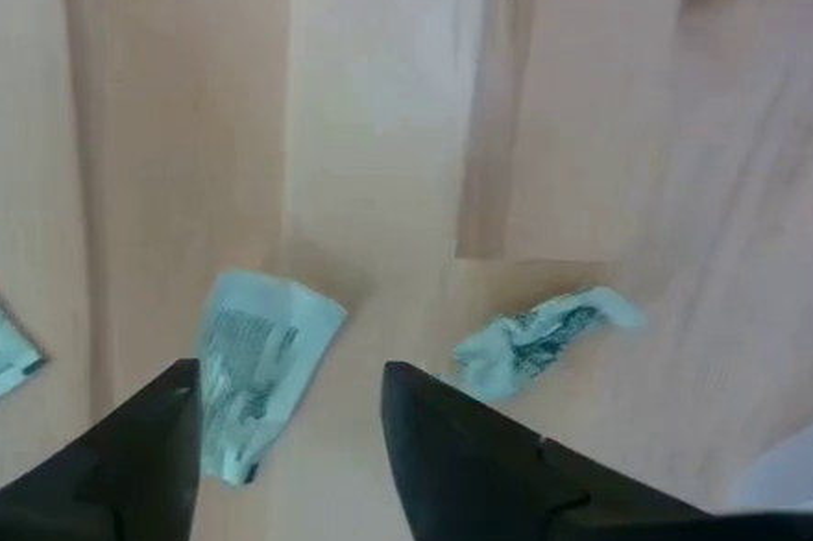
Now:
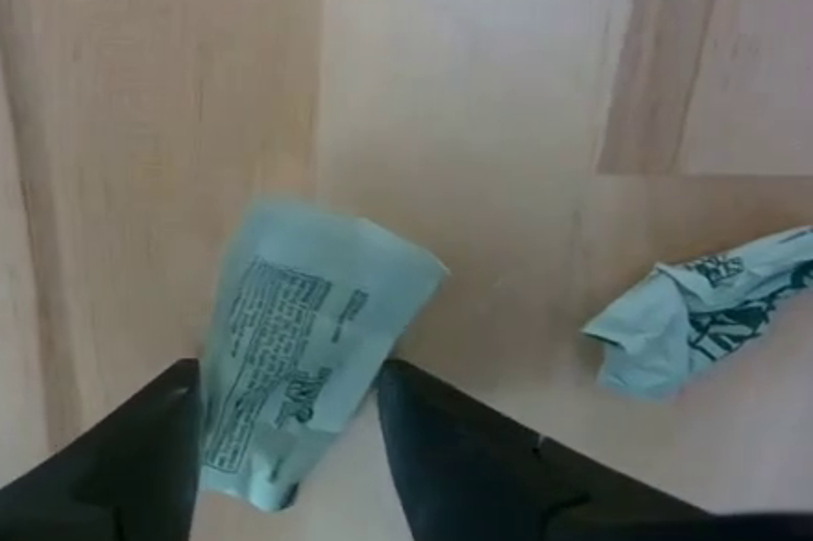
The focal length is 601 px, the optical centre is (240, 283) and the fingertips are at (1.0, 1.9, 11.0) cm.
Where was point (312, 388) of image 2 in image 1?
[263, 395]
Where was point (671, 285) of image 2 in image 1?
[502, 328]
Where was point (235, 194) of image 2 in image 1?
[223, 266]
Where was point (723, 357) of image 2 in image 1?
[537, 373]
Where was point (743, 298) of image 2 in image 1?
[538, 335]
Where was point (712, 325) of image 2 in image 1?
[530, 353]
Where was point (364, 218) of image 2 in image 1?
[296, 281]
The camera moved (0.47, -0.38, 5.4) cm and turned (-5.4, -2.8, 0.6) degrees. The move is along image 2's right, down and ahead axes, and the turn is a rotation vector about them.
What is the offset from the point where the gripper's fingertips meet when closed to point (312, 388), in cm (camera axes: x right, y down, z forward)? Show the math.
In image 1: (263, 395)
Lens distortion: small
Without the rotation = (263, 395) rotated by (5.4, 2.8, -0.6) degrees = (293, 337)
Shift in y = 337 − 388 = -51 px
Pixels from centre = 337 − 283 = 54 px
Depth = (focal length × move down − pixels from centre × move ahead) ÷ shift = (601 × (-0.38) − 54 × 5.4) ÷ (-51) = (-228.38 − 291.6) ÷ (-51) = -519.98 ÷ (-51) = 10.2 cm
Right of the camera = (x − centre x) × depth ÷ focal length = (312 − 240) × 10.2 ÷ 601 = 1.2 cm
Down from the camera = (y − centre y) × depth ÷ focal length = (388 − 283) × 10.2 ÷ 601 = 1.8 cm
Offset = (right, down, depth) − fingertips = (1.2, 1.8, 10.2) − (1.0, 1.9, 11.0) = (0.2, -0.1, -0.8) cm
Between the fingers? yes
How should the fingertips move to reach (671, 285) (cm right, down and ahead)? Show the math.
In image 1: (502, 328)
Lens distortion: small
Without the rotation = (502, 328) rotated by (5.4, 2.8, -0.6) degrees = (537, 269)
Shift in x = 537 − 671 = -134 px
Pixels from centre = 537 − 240 = 297 px
Depth = (focal length × move right − pixels from centre × move ahead) ÷ shift = (601 × 0.47 − 297 × 5.4) ÷ (-134) = (282.47 − 1603.8) ÷ (-134) = -1321.33 ÷ (-134) = 9.9 cm
Right of the camera = (x − centre x) × depth ÷ focal length = (671 − 240) × 9.9 ÷ 601 = 7.1 cm
Down from the camera = (y − centre y) × depth ÷ focal length = (285 − 283) × 9.9 ÷ 601 = 0.0 cm
Offset = (right, down, depth) − fingertips = (7.1, 0.0, 9.9) − (1.0, 1.9, 11.0) = (6.1, -1.9, -1.1) cm
Between the fingers? no
